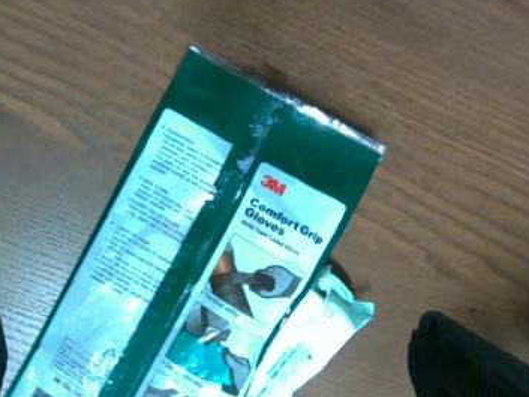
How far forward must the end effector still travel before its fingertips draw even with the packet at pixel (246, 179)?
roughly 19.4 centimeters
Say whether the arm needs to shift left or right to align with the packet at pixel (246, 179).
right
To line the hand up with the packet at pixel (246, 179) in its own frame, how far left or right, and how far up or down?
2.6 centimeters to the right, 6.6 centimeters down
